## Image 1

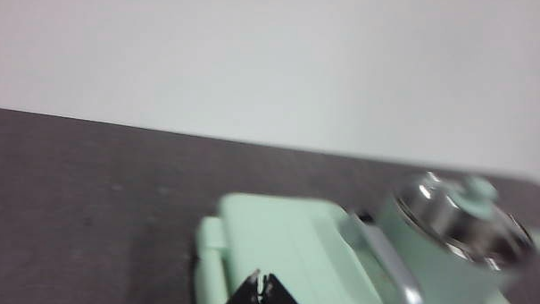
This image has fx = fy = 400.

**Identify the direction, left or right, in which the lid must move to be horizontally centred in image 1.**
left

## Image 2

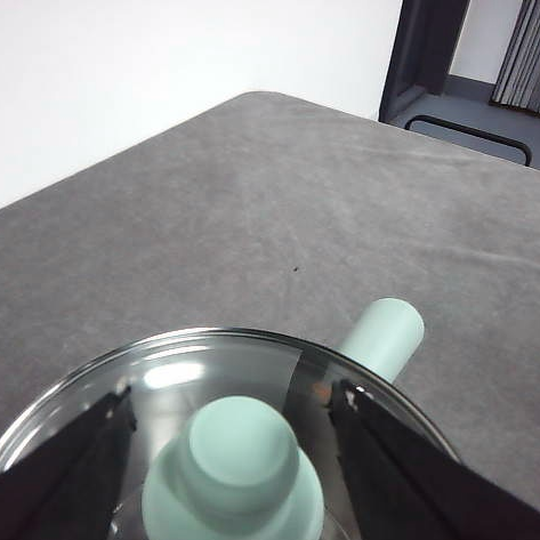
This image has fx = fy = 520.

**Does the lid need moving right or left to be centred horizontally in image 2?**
right

